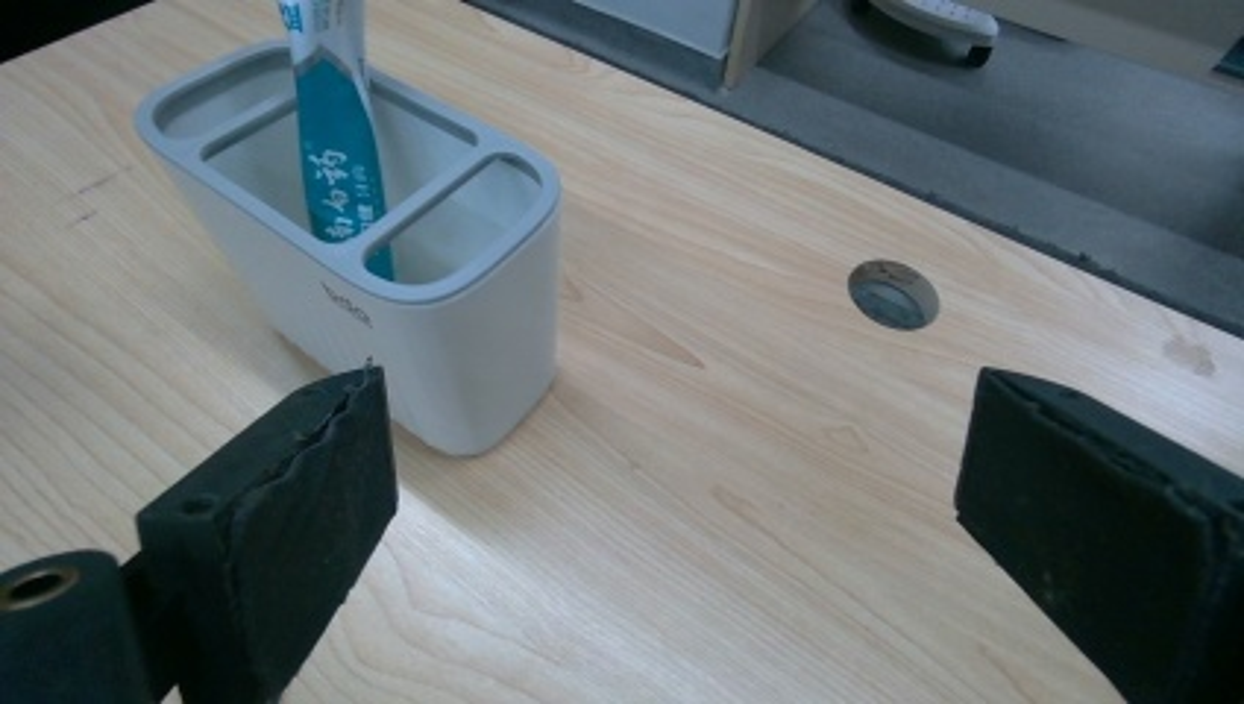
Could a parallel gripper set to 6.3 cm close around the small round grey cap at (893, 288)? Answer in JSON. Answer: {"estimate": true}
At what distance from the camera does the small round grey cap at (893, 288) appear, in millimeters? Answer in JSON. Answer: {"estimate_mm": 350}
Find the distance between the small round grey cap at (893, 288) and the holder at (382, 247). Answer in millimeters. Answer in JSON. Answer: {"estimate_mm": 268}
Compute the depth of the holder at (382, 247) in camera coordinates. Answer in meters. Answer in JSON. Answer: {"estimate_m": 0.210}
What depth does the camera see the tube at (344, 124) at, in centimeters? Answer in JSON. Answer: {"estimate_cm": 22.0}
